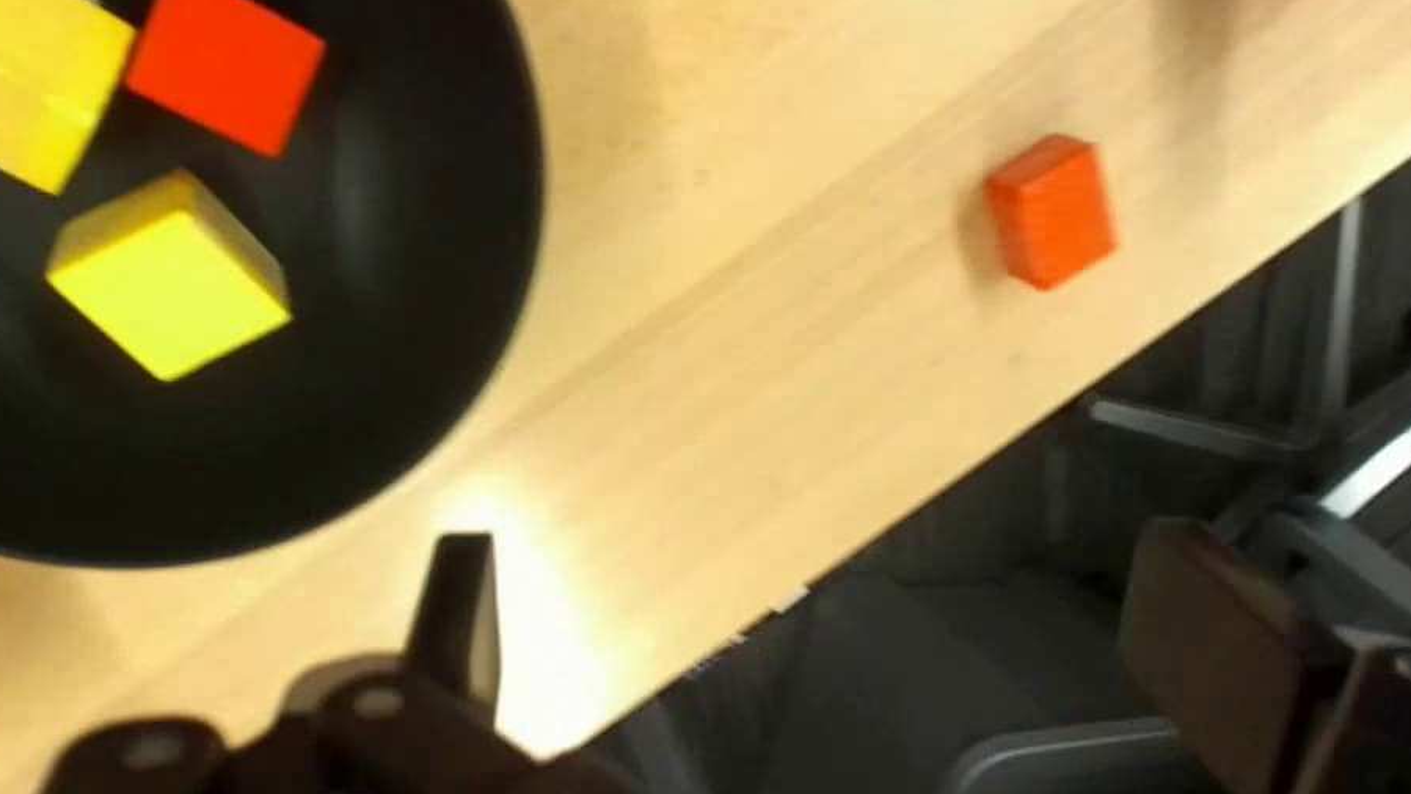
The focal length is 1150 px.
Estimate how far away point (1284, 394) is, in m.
1.45
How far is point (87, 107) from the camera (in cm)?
24.6
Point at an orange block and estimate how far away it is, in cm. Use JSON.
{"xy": [1050, 198], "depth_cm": 35.3}
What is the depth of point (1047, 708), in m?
1.04
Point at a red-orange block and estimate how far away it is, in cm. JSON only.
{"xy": [226, 60], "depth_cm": 25.7}
